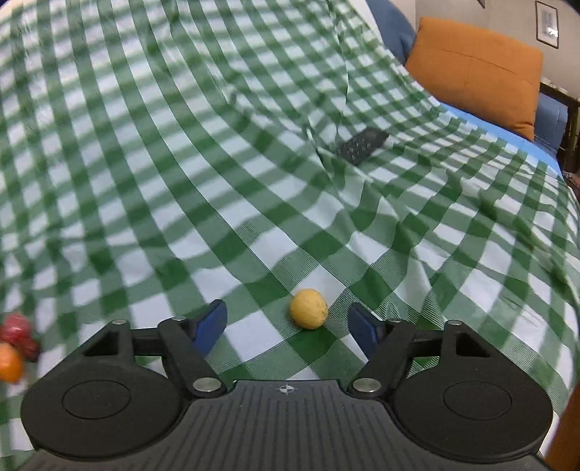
### Planning a pinch grasp on the small yellow fruit near 309,309: how wide is it?
25 millimeters.

### Checking: how far is the small yellow fruit near 309,309 from my camera right now?
(A) 301 millimeters (B) 173 millimeters
(B) 173 millimeters

